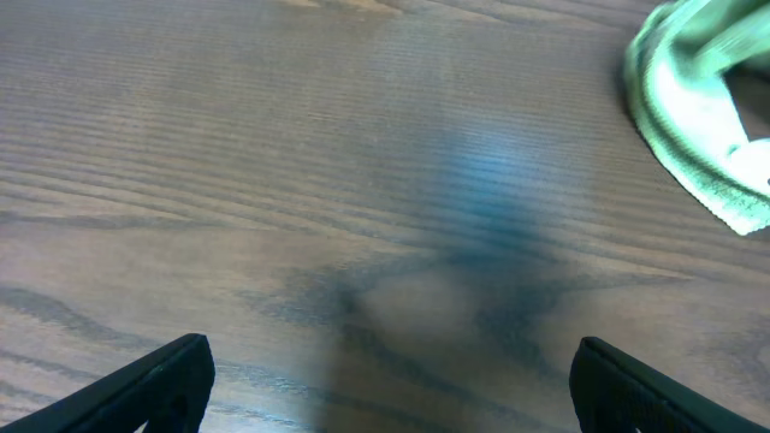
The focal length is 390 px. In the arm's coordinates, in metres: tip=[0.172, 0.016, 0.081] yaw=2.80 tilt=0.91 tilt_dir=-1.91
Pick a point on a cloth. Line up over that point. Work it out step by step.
Cloth: at (702, 36)
Spot straight below the gripper: (384, 379)
Error right in the image ≈ 0.201 m
Error up in the image ≈ 0.204 m
Image right, in the arm's axes = (cos(yaw), sin(yaw)) = (cos(2.80), sin(2.80)) = (-0.942, 0.335)
Image up, in the arm's axes = (-sin(yaw), cos(yaw)) = (-0.335, -0.942)
Move = error right × image right + error up × image up = 0.201 × (-0.942, 0.335) + 0.204 × (-0.335, -0.942) = (-0.258, -0.125) m
Target = tip + move = (0.172, 0.016) + (-0.258, -0.125) = (-0.086, -0.109) m
Distance to move = √((-0.258)² + (-0.125)²) = 0.287 m
Lined up already (within 0.02 m)? 0.287 ≥ 0.02, so no
